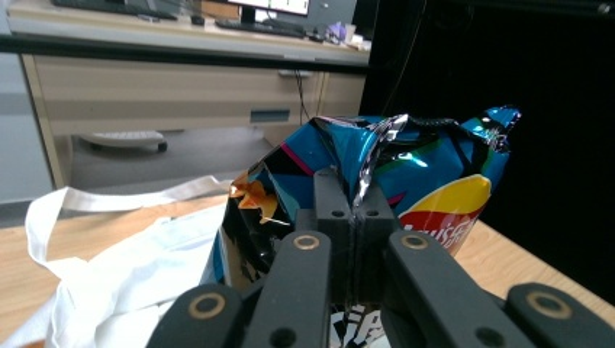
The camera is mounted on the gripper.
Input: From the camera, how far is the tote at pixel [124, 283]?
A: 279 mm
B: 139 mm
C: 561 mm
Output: A
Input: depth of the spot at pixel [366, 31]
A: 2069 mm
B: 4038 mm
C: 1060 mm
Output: A
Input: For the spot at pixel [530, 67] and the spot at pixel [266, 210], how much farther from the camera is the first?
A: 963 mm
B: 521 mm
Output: A
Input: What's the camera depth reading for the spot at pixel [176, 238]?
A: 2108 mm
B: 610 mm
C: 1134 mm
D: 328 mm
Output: D
